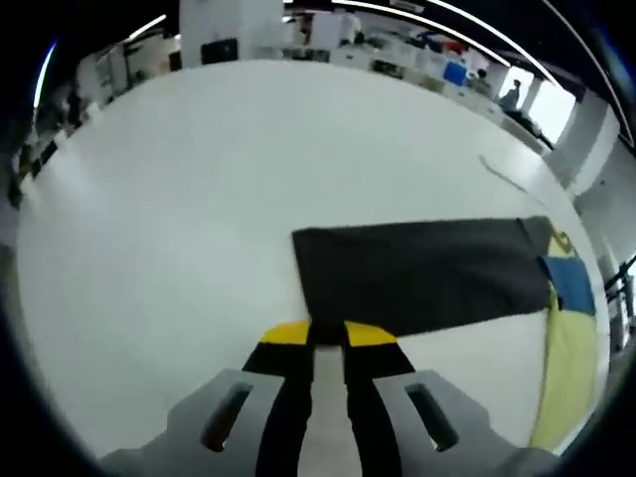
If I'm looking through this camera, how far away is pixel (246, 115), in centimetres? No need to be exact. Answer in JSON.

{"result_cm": 28}

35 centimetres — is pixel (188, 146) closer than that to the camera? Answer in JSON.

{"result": true}

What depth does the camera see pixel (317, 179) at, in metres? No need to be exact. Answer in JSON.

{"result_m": 0.20}

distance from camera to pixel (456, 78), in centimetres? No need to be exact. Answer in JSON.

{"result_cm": 141}

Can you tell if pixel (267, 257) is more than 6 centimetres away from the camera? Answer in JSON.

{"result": true}

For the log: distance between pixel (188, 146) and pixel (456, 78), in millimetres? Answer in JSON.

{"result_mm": 2431}

